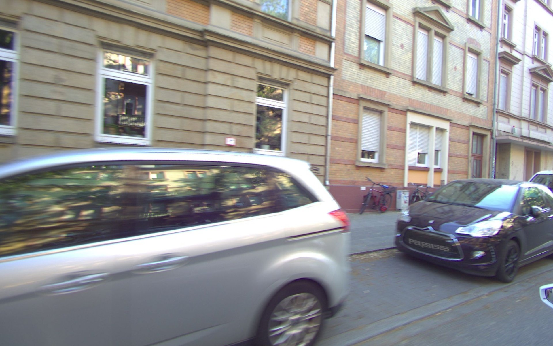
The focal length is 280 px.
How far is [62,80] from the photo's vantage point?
5.75 meters

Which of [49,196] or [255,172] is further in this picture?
[255,172]

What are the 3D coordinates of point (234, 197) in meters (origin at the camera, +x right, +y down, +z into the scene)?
(-0.38, 0.19, 2.44)

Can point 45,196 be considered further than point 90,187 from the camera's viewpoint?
No

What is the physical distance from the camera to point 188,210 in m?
3.35

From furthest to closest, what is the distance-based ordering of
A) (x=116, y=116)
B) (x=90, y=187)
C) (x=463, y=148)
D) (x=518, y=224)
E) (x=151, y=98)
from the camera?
(x=463, y=148) > (x=116, y=116) > (x=151, y=98) > (x=518, y=224) > (x=90, y=187)

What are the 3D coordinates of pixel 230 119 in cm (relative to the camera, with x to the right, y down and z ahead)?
(-127, -139, 741)

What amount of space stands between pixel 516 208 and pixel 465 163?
1081cm

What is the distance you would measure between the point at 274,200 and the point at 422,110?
448 inches

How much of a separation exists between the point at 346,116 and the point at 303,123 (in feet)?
6.40

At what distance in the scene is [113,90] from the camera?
271 inches

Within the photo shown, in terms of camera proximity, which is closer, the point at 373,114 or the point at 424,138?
the point at 373,114

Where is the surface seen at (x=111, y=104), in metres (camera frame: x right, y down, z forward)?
(-4.02, -1.63, 6.81)

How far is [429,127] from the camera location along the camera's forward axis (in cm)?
1222

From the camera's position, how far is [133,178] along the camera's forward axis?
187cm

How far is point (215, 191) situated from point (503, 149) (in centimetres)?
1891

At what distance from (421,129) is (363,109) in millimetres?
3635

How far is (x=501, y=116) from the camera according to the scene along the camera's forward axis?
15.6m

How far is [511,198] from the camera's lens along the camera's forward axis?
4.64 metres

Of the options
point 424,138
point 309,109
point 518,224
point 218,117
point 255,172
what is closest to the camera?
point 255,172

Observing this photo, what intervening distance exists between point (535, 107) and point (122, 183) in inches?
934

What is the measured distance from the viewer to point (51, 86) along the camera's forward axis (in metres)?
5.62

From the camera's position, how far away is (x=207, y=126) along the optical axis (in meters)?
7.11
